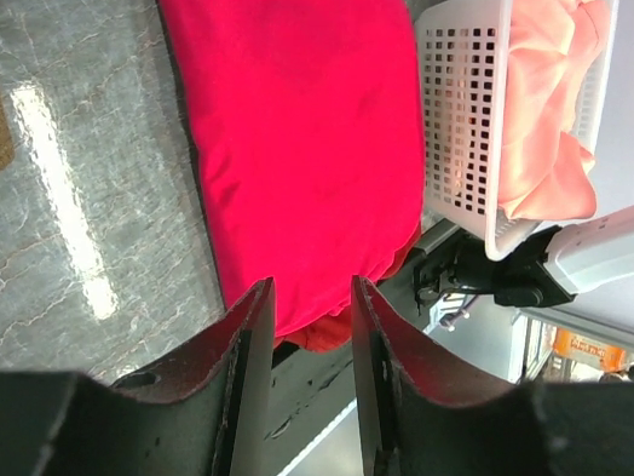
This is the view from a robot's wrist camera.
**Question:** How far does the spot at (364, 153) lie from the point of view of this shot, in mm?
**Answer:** It's about 383 mm away.

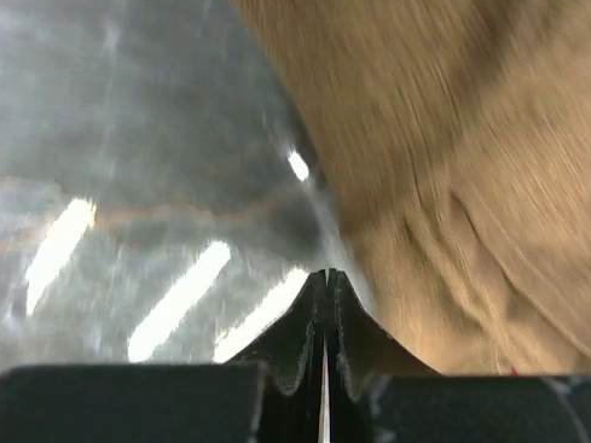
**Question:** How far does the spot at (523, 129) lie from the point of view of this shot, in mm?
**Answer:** It's about 139 mm away.

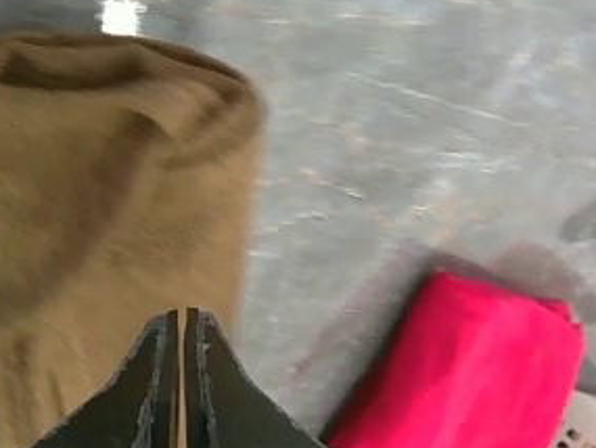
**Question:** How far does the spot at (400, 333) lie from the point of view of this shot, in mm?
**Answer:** It's about 385 mm away.

